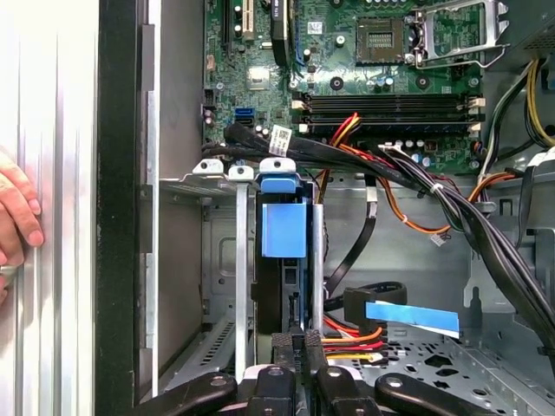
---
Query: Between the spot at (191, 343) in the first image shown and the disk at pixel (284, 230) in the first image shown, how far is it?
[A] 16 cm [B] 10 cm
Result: A
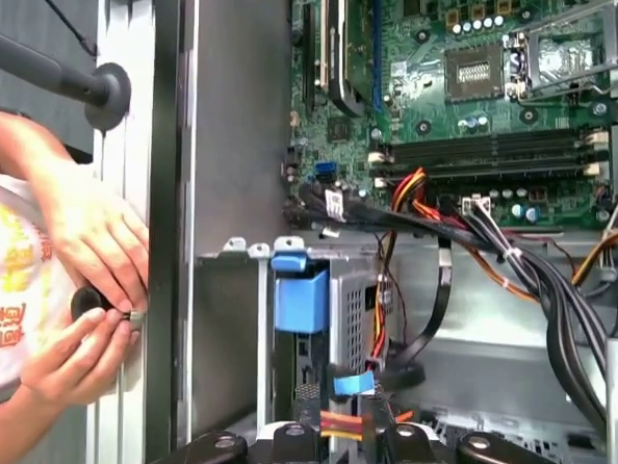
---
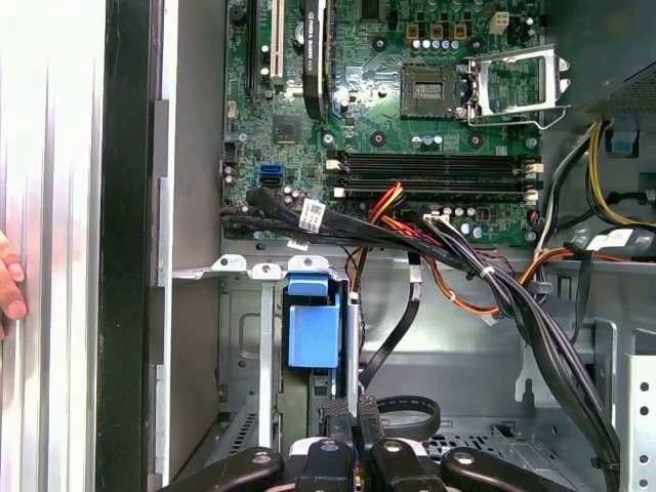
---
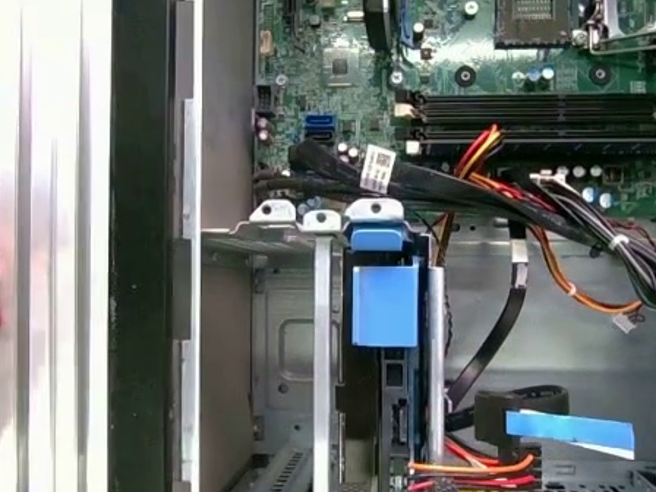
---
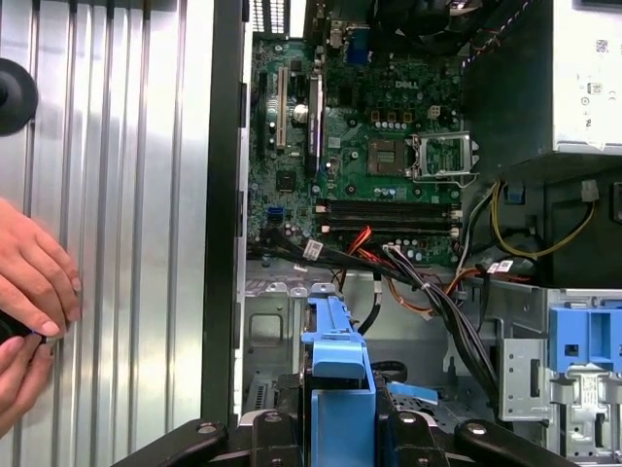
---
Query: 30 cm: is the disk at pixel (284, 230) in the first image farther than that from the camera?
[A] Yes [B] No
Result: B
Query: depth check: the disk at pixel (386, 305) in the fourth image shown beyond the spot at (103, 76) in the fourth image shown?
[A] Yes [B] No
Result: B
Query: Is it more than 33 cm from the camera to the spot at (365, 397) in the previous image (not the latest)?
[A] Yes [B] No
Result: B
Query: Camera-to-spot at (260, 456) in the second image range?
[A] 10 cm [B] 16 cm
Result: A
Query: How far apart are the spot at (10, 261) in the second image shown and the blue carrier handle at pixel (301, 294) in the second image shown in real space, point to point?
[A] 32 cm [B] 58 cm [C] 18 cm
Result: B
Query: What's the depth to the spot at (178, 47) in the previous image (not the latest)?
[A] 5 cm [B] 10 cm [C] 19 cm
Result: C
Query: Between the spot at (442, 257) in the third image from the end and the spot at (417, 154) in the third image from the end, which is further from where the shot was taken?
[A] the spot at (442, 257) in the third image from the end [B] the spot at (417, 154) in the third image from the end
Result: B
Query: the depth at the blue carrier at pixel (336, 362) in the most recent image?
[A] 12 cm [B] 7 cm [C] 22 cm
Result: A
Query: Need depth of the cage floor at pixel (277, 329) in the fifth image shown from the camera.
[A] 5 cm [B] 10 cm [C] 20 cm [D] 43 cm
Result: D
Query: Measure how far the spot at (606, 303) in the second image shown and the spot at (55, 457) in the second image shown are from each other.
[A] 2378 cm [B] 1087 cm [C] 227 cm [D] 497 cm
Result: C
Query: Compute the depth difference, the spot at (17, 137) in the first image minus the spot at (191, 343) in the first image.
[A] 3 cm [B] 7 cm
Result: B
